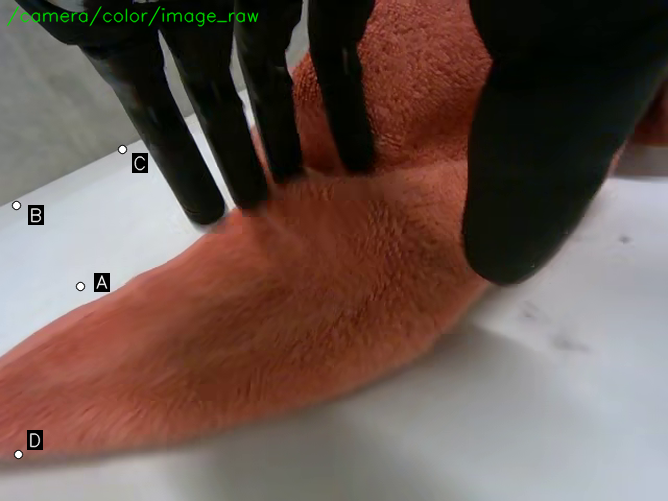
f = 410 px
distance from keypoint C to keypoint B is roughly 0.173 m
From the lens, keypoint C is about 0.641 m away.
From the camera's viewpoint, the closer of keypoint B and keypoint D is keypoint D.
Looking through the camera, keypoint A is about 0.253 m away.
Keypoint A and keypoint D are 0.131 m apart.
